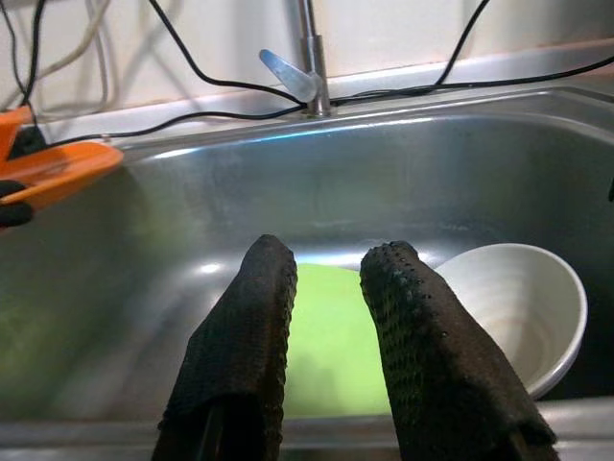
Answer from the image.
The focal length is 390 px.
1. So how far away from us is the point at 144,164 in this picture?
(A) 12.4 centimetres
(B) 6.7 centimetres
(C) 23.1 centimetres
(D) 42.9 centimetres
(D) 42.9 centimetres
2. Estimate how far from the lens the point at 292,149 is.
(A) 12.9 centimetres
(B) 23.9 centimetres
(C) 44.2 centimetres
(C) 44.2 centimetres
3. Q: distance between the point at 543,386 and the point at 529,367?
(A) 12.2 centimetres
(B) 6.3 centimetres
(B) 6.3 centimetres
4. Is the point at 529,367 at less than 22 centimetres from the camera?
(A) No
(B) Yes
(A) No
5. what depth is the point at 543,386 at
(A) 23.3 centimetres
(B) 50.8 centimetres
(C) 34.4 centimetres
(A) 23.3 centimetres
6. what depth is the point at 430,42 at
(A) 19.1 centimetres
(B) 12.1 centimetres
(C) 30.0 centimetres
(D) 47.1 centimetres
(D) 47.1 centimetres
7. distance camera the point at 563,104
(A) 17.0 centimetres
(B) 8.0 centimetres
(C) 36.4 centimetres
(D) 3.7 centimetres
(C) 36.4 centimetres
